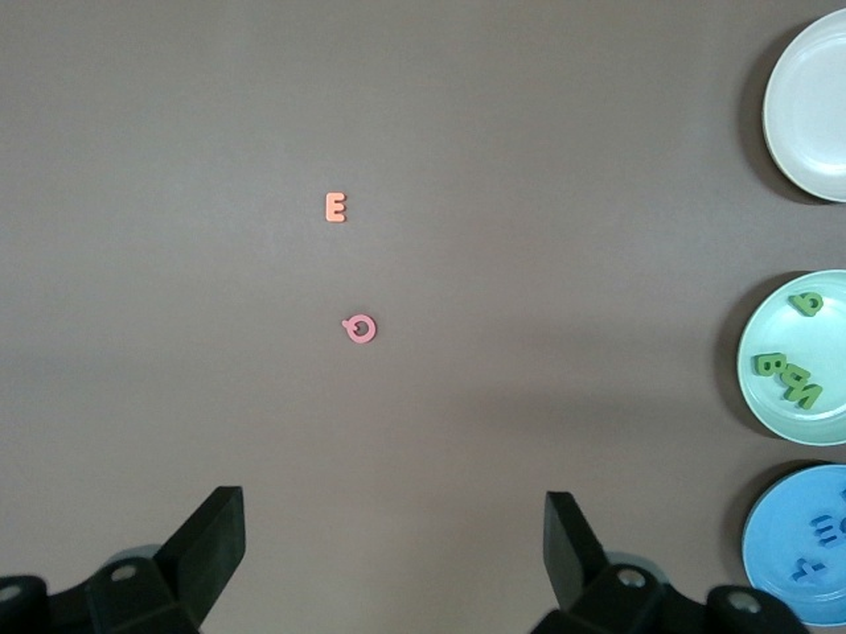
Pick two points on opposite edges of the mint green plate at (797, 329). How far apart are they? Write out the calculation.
Real size ≈ 17.8 cm
Edges: (791, 281), (791, 439)
Size in pixels = 439 - 281 = 158 px
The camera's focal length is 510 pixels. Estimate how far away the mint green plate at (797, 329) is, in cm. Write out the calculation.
Depth = focal length * real size / size in pixels = 510 * 17.8 / 158 = 57.5 cm
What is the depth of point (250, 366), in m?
0.602
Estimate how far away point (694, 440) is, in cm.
60.0
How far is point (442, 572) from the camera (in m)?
0.625
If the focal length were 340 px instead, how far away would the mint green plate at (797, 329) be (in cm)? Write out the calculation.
Depth = focal length * real size / size in pixels = 340 * 17.8 / 158 = 38.3 cm
